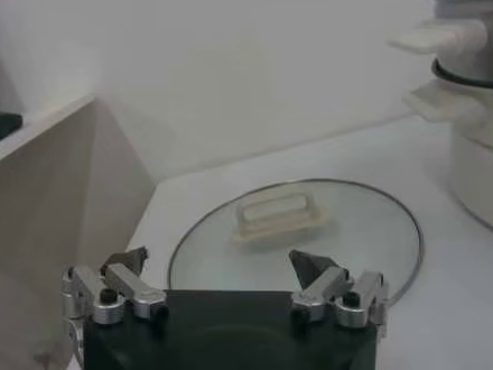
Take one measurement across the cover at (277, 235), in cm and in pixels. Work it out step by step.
Physical size ≈ 27.9 cm
Opposite edges: (189, 228), (422, 248)
Size in pixels = √((422 − 189)² + (248 − 228)²) = 234 px
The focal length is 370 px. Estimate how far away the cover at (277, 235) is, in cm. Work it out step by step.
Distance = focal length × physical size ÷ size in pixels = 370 × 27.9 ÷ 234 = 44.1 cm
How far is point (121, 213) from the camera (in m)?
0.773
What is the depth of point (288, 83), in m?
0.630
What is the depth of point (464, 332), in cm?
26.9
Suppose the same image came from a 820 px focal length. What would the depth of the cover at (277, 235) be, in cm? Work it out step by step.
Distance = focal length × physical size ÷ size in pixels = 820 × 27.9 ÷ 234 = 97.8 cm
